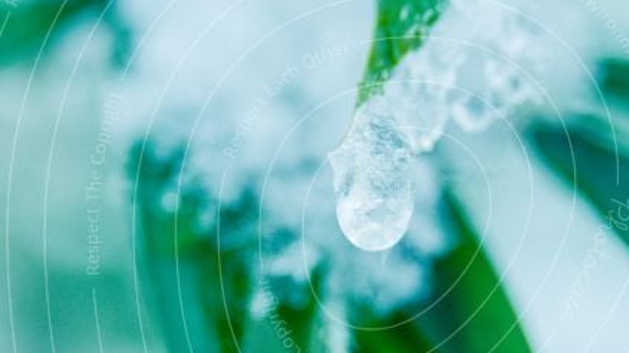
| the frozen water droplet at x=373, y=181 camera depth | 78 millimeters. |
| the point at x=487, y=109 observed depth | 79 millimeters. |
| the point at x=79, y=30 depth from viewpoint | 78 millimeters. |
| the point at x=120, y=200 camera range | 79 millimeters. |
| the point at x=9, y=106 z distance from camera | 79 millimeters. |
